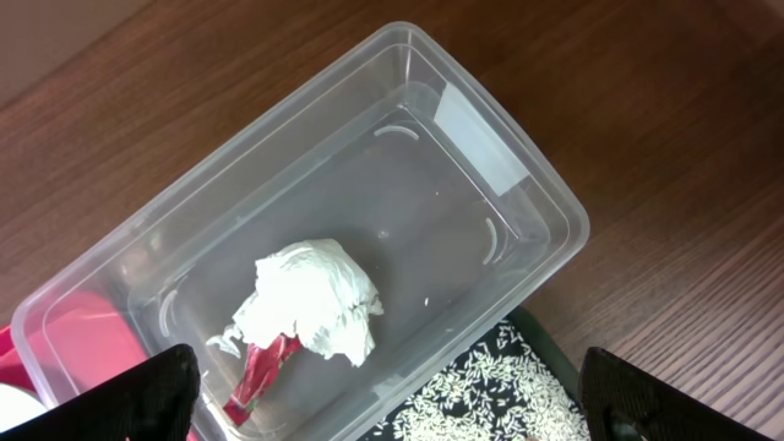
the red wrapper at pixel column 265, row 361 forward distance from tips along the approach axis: 16 cm
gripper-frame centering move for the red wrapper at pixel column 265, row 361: left 9 cm and down 15 cm
